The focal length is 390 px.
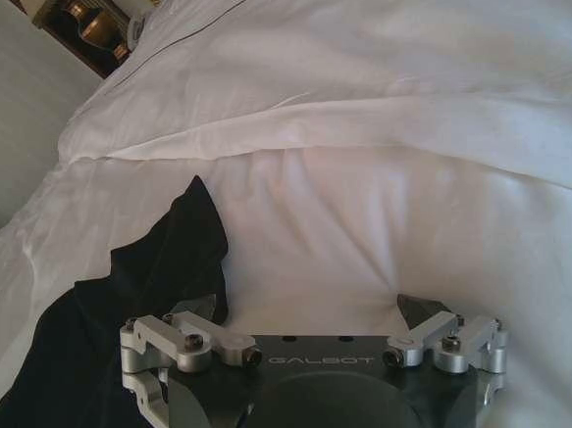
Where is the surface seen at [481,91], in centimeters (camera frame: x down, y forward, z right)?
(-5.9, 18.2, 9.4)

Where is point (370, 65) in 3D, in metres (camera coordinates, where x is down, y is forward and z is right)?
(-0.092, 0.234, 0.052)

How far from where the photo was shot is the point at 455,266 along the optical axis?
17.6 cm

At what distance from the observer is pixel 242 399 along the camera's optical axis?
100 mm

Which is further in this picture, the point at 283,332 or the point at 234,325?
the point at 234,325

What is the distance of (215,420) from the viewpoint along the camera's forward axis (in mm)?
94

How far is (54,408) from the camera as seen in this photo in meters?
0.32

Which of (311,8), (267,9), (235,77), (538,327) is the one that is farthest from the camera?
(267,9)

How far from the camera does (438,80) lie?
199 mm

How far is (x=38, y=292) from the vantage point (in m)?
0.55

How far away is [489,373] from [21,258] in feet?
2.82

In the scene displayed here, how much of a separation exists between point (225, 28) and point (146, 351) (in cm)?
38.8

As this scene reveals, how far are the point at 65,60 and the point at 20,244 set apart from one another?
2857mm

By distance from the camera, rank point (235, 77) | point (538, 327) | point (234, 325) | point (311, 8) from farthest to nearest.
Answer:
point (235, 77)
point (311, 8)
point (234, 325)
point (538, 327)

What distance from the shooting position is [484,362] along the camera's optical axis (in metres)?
0.14

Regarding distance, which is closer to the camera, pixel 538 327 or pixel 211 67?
pixel 538 327

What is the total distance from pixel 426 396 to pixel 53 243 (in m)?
0.66

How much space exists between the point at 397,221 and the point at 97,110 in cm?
80.9

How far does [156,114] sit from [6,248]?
0.76 m

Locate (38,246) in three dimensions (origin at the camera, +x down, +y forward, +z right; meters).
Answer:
(0.057, 0.678, -0.436)

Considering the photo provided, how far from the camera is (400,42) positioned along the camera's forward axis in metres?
0.23

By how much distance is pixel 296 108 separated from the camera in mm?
263

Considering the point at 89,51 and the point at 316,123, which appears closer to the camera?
the point at 316,123
